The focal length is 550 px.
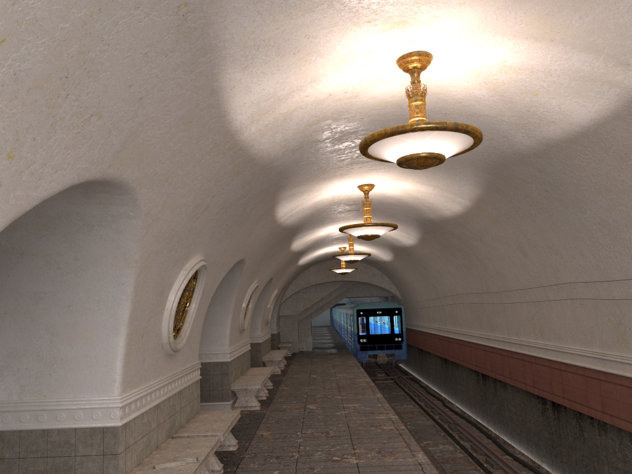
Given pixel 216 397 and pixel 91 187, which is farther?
pixel 216 397

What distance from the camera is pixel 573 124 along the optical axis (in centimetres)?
516

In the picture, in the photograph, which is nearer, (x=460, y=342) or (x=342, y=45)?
(x=342, y=45)

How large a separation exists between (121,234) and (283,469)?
12.6 ft

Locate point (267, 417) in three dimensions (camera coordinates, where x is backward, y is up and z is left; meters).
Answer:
(-10.03, -3.31, 0.89)

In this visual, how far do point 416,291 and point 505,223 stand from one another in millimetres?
11058

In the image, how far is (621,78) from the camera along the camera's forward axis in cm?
422

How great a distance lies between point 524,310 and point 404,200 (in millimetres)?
2942

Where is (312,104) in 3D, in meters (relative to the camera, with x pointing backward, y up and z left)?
(-5.14, 1.24, 0.03)

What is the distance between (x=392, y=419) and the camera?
9441 millimetres

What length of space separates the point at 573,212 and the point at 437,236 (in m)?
5.48

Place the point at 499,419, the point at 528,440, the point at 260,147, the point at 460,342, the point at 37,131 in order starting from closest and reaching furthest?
the point at 37,131 < the point at 260,147 < the point at 528,440 < the point at 499,419 < the point at 460,342

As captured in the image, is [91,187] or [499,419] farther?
[499,419]

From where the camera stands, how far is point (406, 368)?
81.8 feet

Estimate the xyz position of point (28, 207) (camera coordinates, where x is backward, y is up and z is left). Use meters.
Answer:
(-2.86, 0.15, 1.50)

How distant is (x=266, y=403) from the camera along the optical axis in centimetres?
1148

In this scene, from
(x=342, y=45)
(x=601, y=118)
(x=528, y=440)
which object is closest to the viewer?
(x=342, y=45)

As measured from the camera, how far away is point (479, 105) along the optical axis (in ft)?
18.1

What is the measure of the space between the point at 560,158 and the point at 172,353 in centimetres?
489

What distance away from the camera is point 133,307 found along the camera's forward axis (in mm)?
5016

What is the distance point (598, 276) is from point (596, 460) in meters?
2.85

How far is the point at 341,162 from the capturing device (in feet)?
25.0

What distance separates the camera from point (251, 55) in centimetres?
370
